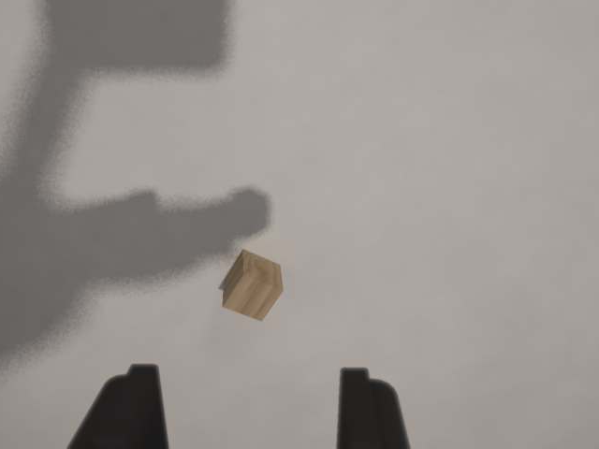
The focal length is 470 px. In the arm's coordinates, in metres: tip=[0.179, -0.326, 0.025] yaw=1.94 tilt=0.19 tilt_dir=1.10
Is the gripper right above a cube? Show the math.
Cube: pixel (252, 285)
Where the gripper would land: (245, 157)
Offset right in the picture ~ -0.001 m
Offset up in the picture ~ -0.052 m
Picture right, in the arm's axes = (cos(yaw), sin(yaw)) = (cos(1.94), sin(1.94)) = (-0.361, 0.933)
Picture up, in the arm's axes = (-sin(yaw), cos(yaw)) = (-0.933, -0.361)
Move = offset right * picture right + offset up * picture up = -0.001 * (-0.361, 0.933) + (-0.052) * (-0.933, -0.361) = (0.049, 0.018) m
Goal = tip + move = (0.179, -0.326) + (0.049, 0.018) = (0.228, -0.308) m
Distance to move = sqrt(0.049**2 + 0.018**2) = 0.052 m
Lined up (within 0.02 m)? 0.052 >= 0.02, so no
